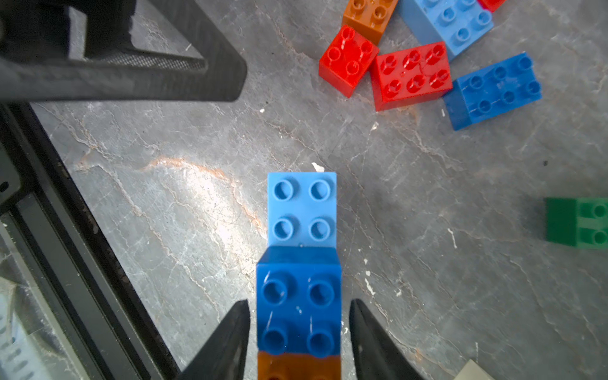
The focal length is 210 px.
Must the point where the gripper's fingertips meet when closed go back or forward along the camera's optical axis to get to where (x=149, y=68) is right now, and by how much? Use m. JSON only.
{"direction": "back", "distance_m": 0.021}

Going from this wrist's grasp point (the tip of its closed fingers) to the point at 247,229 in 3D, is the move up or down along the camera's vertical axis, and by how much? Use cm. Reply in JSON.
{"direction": "up", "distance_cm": 2.0}

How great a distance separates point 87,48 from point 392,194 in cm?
20.7

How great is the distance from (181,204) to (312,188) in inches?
5.36

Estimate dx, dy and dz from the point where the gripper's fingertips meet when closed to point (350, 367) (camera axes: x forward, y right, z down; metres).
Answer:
(0.077, 0.041, 0.084)

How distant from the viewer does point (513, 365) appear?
0.163 metres

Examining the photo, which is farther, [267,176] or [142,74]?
[267,176]

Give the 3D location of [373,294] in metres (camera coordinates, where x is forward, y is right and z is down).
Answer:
(0.171, 0.060, 0.079)

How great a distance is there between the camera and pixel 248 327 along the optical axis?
9.4cm

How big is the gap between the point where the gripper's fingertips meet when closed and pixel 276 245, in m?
0.029

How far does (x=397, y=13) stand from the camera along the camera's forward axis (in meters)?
0.168

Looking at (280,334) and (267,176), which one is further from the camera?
(267,176)

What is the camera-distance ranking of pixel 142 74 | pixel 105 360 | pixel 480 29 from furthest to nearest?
pixel 105 360 → pixel 480 29 → pixel 142 74

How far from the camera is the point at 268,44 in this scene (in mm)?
176

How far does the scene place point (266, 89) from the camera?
176 mm

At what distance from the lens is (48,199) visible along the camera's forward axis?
19.0cm

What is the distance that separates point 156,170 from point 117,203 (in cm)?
4.6

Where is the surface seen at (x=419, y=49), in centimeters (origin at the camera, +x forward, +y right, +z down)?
(14.9, 8.6, -9.2)

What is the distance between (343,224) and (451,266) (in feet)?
0.292

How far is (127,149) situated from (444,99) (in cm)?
26.5

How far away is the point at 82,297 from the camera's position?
187 millimetres

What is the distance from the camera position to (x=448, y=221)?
16.6cm

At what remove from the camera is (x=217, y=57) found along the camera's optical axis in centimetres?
7.8

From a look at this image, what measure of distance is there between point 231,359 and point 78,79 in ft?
0.317

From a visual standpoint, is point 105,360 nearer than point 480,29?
No

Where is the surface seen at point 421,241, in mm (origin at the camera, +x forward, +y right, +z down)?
(168, 97, 38)

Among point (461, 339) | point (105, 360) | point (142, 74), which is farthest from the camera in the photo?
point (105, 360)
